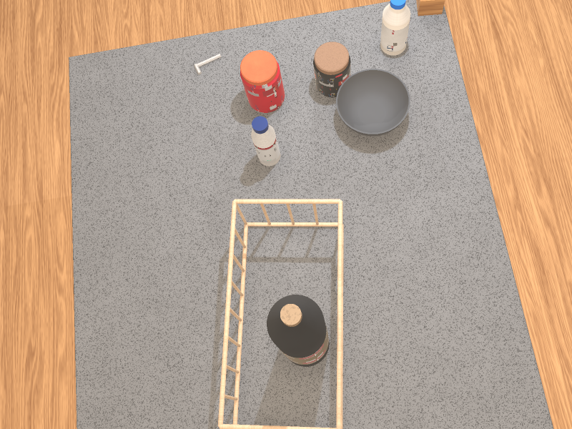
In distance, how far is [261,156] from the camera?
126.5cm

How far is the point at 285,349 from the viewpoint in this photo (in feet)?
3.104

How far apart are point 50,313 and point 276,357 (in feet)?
4.293

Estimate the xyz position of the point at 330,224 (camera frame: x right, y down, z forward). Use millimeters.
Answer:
(88, 20, 1239)

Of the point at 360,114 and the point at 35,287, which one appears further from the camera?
the point at 35,287

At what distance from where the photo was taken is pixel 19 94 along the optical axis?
2.507m

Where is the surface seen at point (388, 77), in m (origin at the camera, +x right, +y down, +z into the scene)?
(0.209, -0.279, 1.290)

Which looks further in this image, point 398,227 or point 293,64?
point 293,64

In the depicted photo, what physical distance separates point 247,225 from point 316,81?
1.094ft

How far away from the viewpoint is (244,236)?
1.249m

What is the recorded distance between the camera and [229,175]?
1.304 m

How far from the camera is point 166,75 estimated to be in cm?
139.6

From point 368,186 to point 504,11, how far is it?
1.510 meters

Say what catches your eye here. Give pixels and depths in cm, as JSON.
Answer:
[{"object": "bottle", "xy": [395, 27], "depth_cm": 126.2}, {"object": "hex key", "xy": [204, 62], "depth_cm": 138.9}]

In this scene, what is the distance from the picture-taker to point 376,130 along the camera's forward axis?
129.5cm

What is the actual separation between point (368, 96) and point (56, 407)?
150.3 cm

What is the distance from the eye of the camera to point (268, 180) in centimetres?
129.2

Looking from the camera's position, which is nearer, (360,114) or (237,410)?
(237,410)
